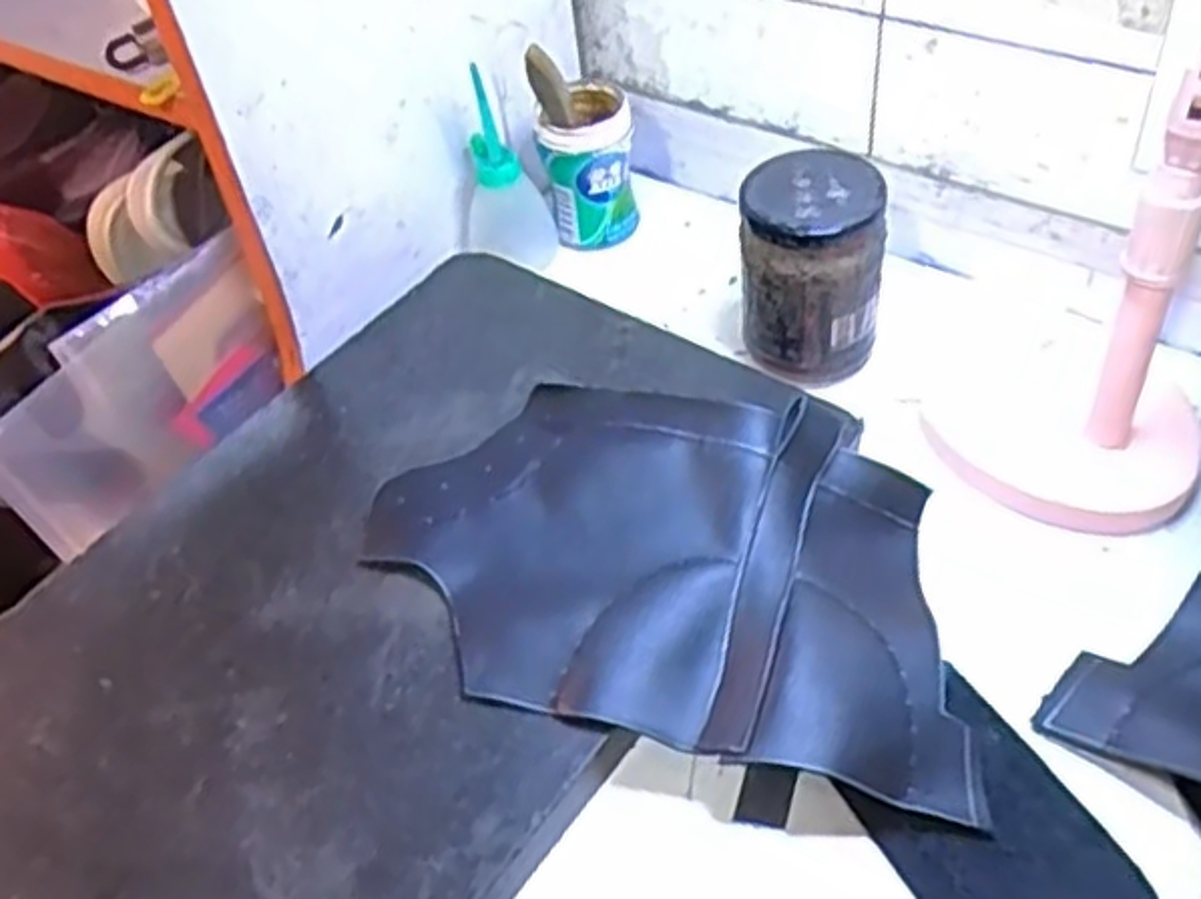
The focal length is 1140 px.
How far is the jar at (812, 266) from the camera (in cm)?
54.7
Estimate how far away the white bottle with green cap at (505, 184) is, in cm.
63.3
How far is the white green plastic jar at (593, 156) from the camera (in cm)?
64.1
